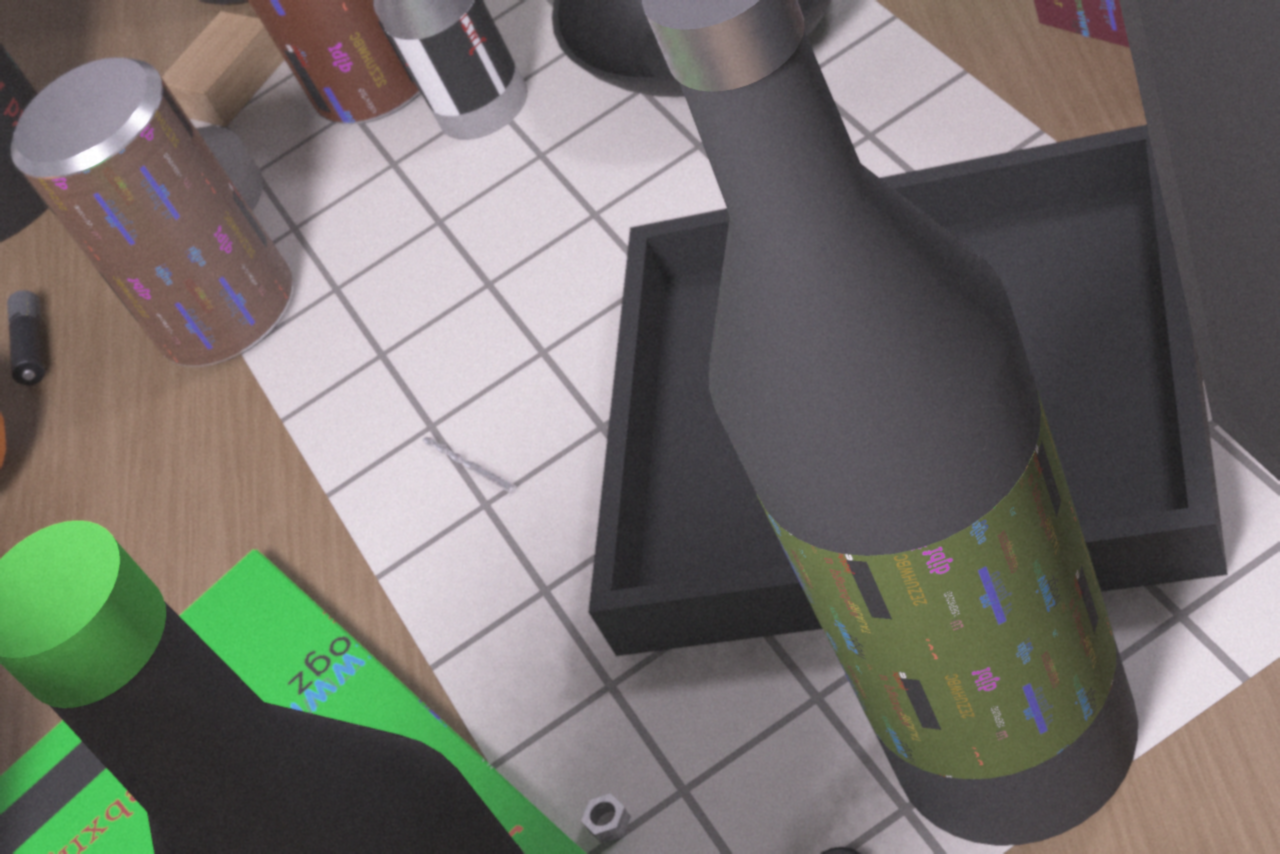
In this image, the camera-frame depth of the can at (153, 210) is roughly 32.2 inches.
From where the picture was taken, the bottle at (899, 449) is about 19.0 inches away.
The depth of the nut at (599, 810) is 26.4 inches.
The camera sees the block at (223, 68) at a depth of 38.7 inches.
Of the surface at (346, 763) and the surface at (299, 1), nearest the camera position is the surface at (346, 763).
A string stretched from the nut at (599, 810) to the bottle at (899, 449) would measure 9.2 inches.
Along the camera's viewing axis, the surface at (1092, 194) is 30.1 inches out.
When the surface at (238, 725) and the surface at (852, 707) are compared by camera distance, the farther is the surface at (852, 707).
